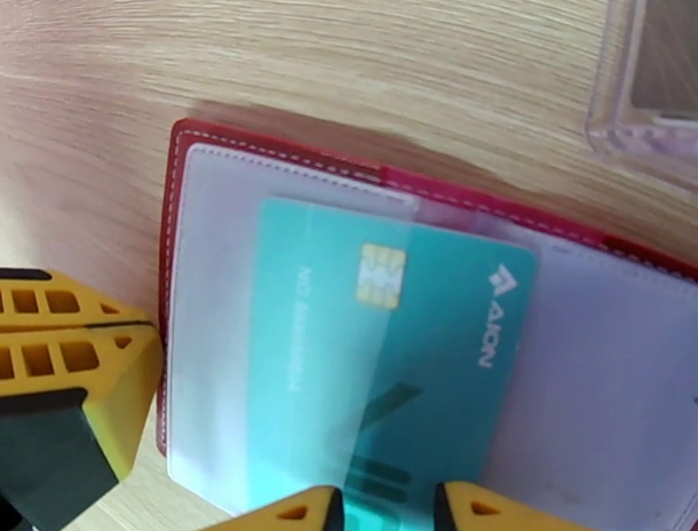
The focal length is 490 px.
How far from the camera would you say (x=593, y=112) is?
7.7 cm

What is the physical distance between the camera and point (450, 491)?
0.082 meters

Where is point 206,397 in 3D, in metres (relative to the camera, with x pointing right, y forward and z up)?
(-0.037, 0.116, -0.034)

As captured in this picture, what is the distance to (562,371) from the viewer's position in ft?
0.255

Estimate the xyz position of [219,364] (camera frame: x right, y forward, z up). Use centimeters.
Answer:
(-3.2, 11.2, -2.4)

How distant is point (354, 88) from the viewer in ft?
0.316

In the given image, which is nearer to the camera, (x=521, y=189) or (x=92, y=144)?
(x=521, y=189)

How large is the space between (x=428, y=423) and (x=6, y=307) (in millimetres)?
108

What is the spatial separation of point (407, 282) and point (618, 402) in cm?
4.5

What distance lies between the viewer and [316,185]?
0.307ft

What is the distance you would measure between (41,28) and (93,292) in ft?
0.405

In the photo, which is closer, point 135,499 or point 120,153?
point 120,153

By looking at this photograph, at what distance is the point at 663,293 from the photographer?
0.225 ft

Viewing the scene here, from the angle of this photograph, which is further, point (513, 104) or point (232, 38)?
point (232, 38)

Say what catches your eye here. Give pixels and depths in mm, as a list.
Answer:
- open red card holder (196, 151): 107 mm

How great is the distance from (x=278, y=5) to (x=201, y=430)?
0.109 metres

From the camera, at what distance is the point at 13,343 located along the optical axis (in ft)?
0.300

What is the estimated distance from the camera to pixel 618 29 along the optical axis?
71mm
